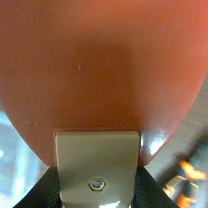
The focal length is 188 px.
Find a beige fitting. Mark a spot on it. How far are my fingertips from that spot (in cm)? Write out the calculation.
Where the fingertips would meet: pixel (95, 172), depth ≈ 9.5 cm
Beige fitting: pixel (96, 168), depth ≈ 7.8 cm
Ahead = object depth - fingertip depth = 7.8 - 9.5 = -1.7 cm
Right of the fingertips ≈ 0.1 cm
Down from the fingertips ≈ -0.8 cm
Distance = √(ahead² + right² + down²) = √((-1.7)² + 0.1² + (-0.8)²) = 1.9 cm
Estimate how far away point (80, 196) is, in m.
0.08
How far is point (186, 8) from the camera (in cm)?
6.7
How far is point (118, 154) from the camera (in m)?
0.08
